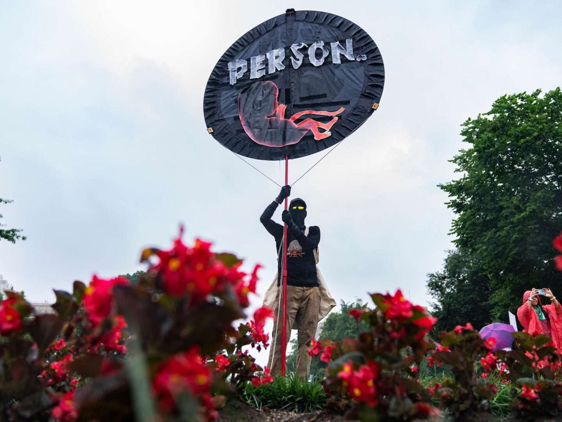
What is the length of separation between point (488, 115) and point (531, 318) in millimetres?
11952

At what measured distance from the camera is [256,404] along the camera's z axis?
3.04 metres

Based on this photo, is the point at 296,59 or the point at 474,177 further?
the point at 474,177

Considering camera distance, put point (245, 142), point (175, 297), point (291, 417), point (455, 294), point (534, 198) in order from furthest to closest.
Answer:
1. point (455, 294)
2. point (534, 198)
3. point (245, 142)
4. point (291, 417)
5. point (175, 297)

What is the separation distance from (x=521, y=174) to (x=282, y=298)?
1291 centimetres

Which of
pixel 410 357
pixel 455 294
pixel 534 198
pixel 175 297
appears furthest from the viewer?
pixel 455 294

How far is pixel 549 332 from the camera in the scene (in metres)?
6.41

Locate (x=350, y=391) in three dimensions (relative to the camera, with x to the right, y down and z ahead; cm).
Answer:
(28, 74, 181)

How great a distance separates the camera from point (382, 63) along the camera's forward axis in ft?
17.8

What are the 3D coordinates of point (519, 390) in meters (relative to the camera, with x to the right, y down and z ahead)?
(1.58, 1.19, 2.90)

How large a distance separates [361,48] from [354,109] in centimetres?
95

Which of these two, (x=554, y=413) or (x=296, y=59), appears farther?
(x=296, y=59)

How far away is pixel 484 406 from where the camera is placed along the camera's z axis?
2.39 m

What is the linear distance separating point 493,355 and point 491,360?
0.03m

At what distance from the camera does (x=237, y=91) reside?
598 cm

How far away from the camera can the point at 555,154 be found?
14.2 m

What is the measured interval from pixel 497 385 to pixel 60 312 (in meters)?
3.47

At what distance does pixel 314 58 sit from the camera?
5.82m

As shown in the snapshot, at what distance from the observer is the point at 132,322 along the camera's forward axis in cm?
117

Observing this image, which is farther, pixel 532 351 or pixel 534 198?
pixel 534 198

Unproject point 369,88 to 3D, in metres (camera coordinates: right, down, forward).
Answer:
(1.06, -1.47, 5.29)

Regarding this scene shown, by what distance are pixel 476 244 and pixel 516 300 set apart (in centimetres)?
252

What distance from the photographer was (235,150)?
5514mm
